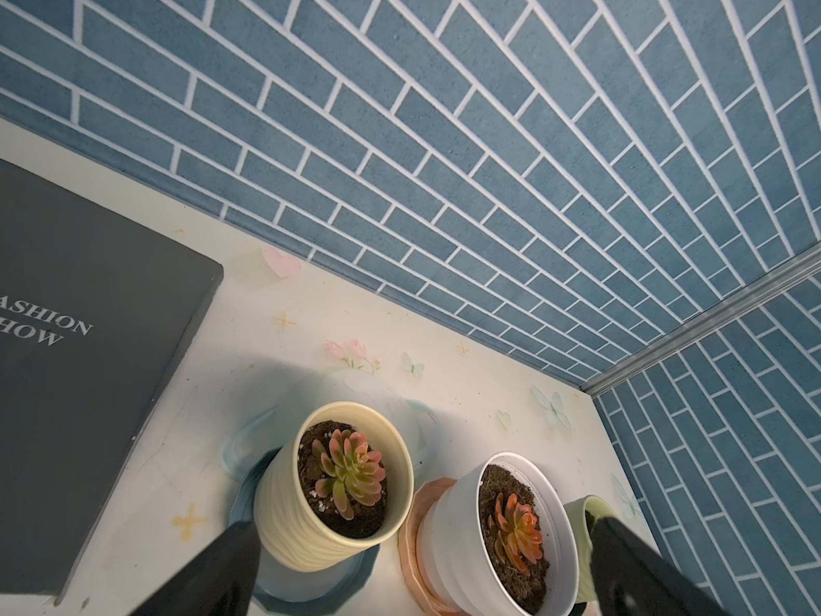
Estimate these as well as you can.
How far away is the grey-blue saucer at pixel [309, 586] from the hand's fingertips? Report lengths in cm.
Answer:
26.7 cm.
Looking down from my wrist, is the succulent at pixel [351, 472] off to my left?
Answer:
Yes.
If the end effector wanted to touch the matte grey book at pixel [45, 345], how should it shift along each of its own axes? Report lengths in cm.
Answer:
27.2 cm to the left / 3.6 cm down / 15.3 cm forward.
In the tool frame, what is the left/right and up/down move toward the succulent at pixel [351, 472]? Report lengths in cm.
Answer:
5.7 cm to the left / 12.8 cm down.
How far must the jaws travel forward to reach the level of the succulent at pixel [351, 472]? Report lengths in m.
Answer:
0.128 m.
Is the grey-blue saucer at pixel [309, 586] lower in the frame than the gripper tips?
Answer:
Yes.
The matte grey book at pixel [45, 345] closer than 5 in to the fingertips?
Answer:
No.
